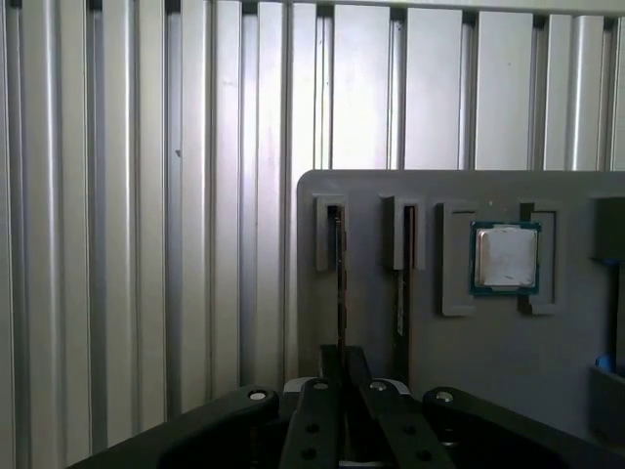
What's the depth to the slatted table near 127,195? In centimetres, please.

roughly 20.0cm

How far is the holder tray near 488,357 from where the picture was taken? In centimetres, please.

roughly 20.6cm

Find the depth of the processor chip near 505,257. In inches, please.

roughly 7.5in

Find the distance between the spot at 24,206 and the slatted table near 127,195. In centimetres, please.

roughly 5.3cm

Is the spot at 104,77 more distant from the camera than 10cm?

yes

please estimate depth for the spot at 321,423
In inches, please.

roughly 3.7in

